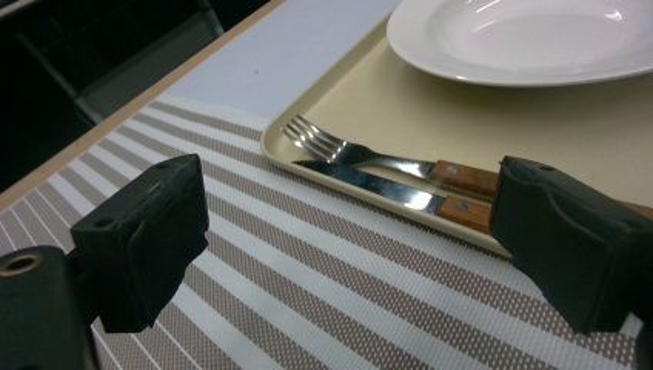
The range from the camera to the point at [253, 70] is 37.1 cm.
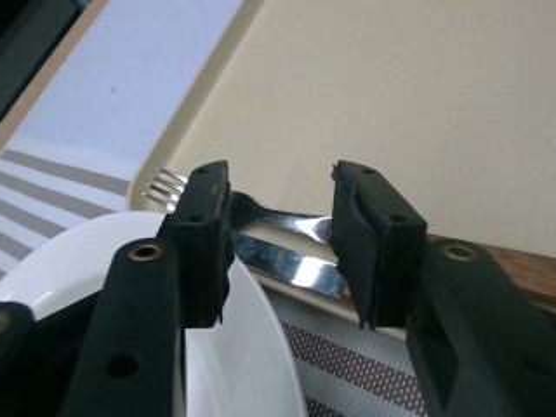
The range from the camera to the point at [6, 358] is 5.1 cm.
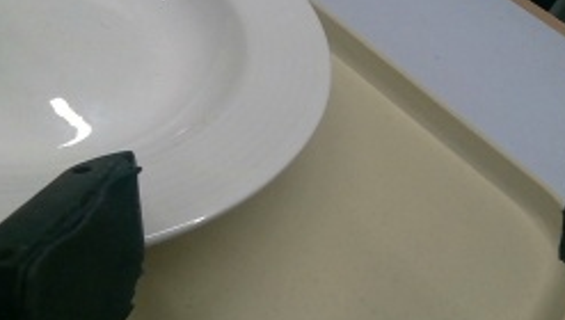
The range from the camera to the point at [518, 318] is 17.1 cm.
